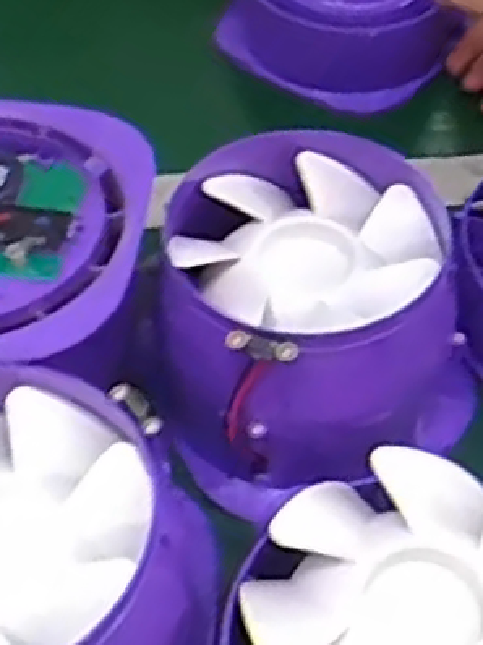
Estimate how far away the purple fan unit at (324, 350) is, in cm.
44.5
